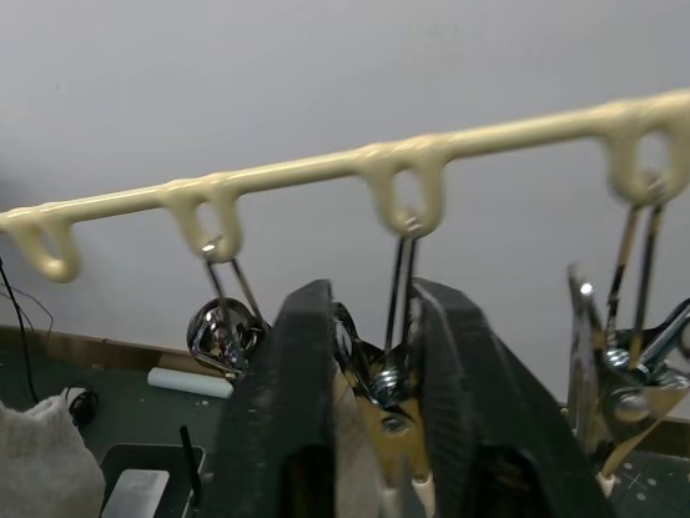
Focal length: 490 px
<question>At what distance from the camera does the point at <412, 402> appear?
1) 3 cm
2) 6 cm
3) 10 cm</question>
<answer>3)</answer>
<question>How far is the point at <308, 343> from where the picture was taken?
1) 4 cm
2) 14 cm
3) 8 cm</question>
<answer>3)</answer>
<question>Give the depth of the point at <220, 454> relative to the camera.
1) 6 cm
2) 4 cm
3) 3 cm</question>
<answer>1)</answer>
